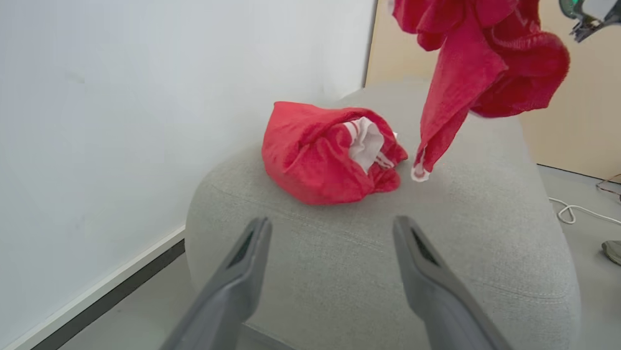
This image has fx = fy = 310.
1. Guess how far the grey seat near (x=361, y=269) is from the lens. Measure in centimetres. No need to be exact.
about 36 cm
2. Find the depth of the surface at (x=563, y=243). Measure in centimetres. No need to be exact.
about 38 cm
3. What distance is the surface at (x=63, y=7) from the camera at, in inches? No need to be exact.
about 17 in
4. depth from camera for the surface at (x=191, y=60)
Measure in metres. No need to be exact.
about 0.66 m
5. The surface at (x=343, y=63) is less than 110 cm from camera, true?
no
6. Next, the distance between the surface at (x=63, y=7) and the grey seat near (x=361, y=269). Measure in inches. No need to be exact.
about 21 in
